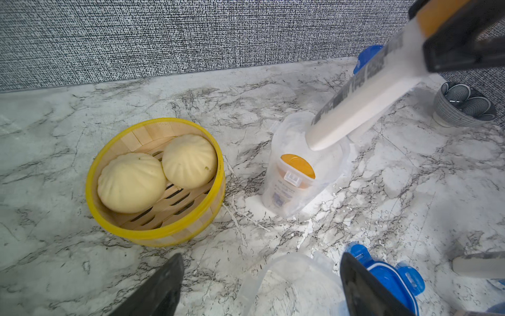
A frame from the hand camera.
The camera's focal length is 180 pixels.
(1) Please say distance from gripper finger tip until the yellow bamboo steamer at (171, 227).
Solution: 137 millimetres
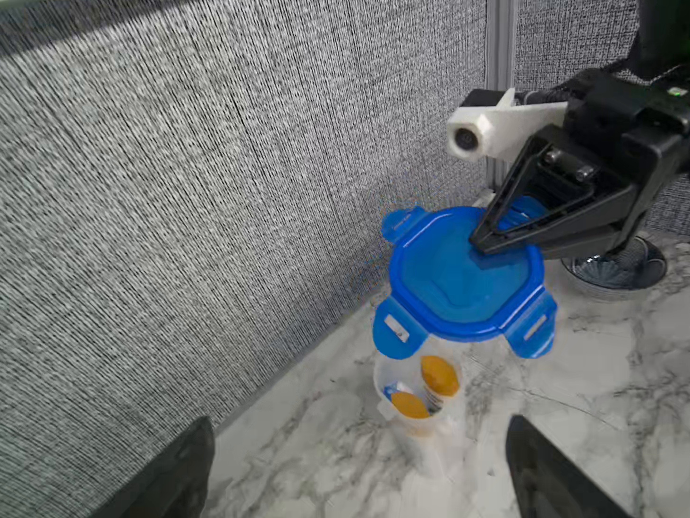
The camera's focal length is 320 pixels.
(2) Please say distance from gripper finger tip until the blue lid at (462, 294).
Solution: 92 millimetres
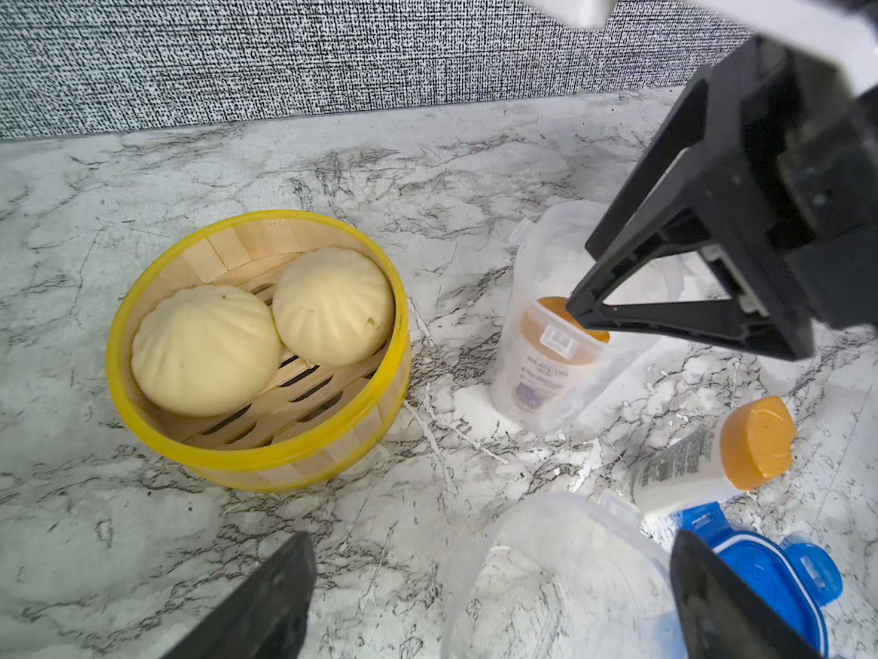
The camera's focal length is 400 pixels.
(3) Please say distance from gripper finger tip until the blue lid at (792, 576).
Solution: 268 millimetres
